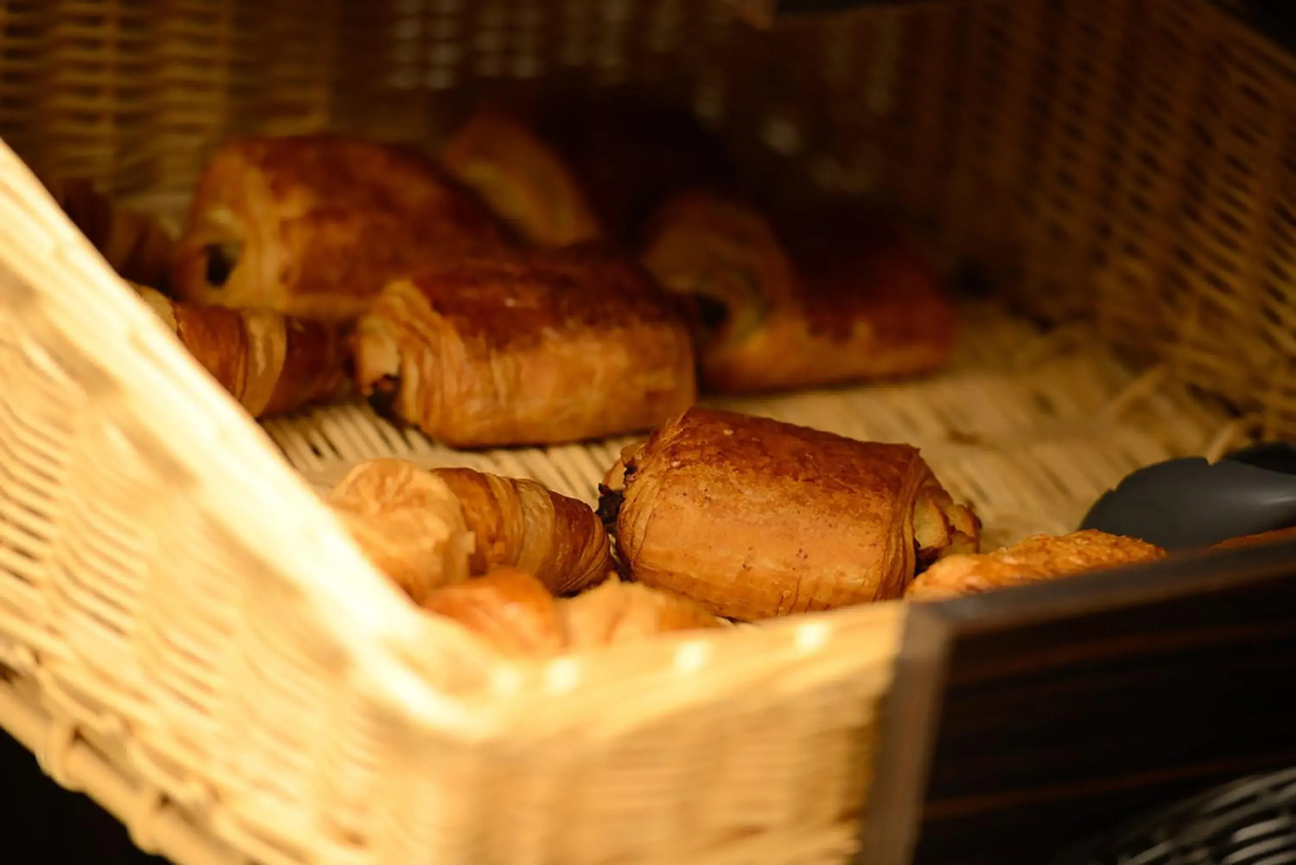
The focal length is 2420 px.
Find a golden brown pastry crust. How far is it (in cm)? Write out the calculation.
Position in the image: (769, 515)
Edge pixels: (600, 505), (973, 531)
Apparent size = sqrt((973 - 600)^2 + (531 - 505)^2) = 374 px
True size: about 10.0 cm
Distance from the camera = focal length * true size / apparent size = 2420 * 10.0 / 374 = 64.7 cm
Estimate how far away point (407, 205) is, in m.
0.761
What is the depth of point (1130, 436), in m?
0.795
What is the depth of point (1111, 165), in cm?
82.5
